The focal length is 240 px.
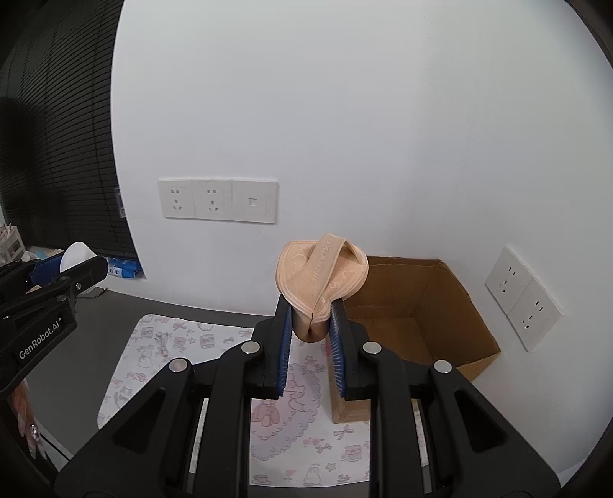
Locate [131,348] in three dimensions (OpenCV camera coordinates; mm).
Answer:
(-458, 275, 438)

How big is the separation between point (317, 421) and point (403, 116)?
0.601m

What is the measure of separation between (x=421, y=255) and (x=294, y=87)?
44.6 centimetres

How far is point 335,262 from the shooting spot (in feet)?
0.417

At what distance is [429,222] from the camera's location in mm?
467

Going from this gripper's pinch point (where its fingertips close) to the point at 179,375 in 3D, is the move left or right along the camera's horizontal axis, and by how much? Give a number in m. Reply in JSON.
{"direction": "left", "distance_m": 0.041}

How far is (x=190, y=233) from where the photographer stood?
0.474m

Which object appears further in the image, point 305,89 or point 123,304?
point 123,304

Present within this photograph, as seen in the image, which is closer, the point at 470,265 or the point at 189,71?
the point at 189,71

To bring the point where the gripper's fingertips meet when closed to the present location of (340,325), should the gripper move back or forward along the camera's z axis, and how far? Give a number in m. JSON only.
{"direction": "back", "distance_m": 0.038}

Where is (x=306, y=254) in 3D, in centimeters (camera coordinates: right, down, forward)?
(-0.1, 0.7, 13.2)

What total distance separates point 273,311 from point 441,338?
1.423 ft

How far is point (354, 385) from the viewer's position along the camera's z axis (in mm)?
63

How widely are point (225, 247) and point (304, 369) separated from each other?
0.326 metres

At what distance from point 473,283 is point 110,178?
0.869 m

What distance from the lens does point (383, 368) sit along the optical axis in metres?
0.065

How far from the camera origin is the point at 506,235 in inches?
11.97

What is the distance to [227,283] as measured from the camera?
551 mm

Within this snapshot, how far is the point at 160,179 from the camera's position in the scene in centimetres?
40.3

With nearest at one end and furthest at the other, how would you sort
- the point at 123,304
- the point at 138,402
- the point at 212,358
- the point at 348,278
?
the point at 138,402 < the point at 348,278 < the point at 212,358 < the point at 123,304

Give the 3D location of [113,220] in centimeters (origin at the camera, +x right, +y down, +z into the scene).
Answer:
(-54.3, -5.9, 49.3)

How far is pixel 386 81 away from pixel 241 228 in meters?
0.393

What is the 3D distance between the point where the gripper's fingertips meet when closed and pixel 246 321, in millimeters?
517

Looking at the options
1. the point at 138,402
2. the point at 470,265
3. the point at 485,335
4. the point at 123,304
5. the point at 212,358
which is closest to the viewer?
the point at 138,402

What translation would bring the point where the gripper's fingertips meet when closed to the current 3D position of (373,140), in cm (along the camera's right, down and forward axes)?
(11.5, -21.7, 24.9)

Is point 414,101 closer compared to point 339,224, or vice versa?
point 414,101

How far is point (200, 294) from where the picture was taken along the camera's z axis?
0.573m
